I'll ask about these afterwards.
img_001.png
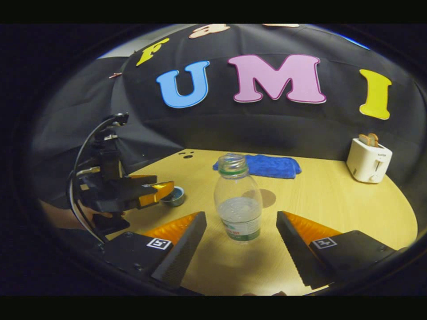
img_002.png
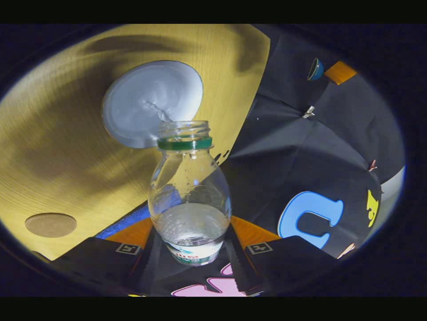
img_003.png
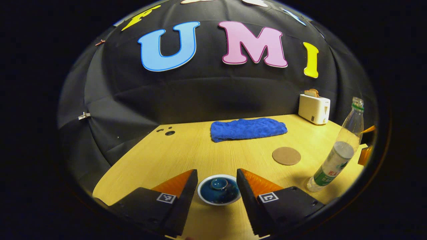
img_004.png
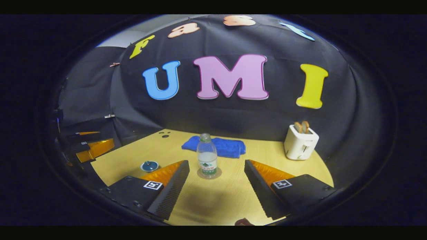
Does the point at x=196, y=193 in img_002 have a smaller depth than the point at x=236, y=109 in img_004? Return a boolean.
True
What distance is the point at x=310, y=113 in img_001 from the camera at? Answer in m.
0.430 metres.
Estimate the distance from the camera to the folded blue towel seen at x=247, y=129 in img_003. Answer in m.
0.430 metres.
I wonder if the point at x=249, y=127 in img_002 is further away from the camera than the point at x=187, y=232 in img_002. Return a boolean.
True
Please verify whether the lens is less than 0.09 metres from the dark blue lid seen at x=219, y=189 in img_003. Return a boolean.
False
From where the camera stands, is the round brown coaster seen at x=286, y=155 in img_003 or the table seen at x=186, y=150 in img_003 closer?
The round brown coaster.
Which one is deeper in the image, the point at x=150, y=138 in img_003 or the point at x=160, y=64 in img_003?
The point at x=150, y=138 in img_003.
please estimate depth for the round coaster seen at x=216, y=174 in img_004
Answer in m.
0.388 metres.
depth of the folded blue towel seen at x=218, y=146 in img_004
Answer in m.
0.563 metres.
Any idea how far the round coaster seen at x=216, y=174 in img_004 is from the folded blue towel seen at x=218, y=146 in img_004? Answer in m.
0.199 metres.
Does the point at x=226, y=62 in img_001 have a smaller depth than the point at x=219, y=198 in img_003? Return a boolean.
False
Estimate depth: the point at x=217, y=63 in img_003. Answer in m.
0.407 metres.
